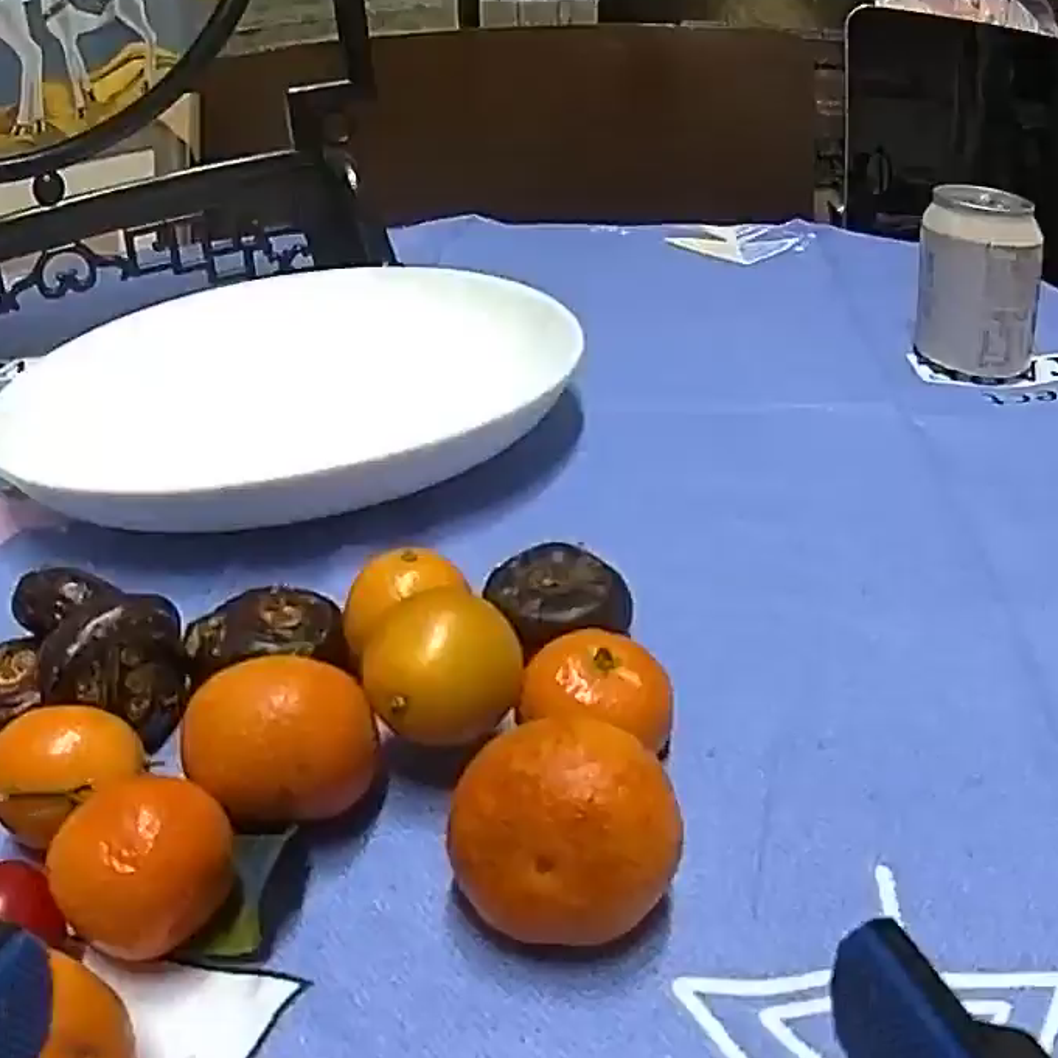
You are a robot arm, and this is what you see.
Quick one: is the large orange under 1 in wide? Reply YES or NO.
NO.
From the camera, how far is the green leaf (inches)? Just the number.
7.4
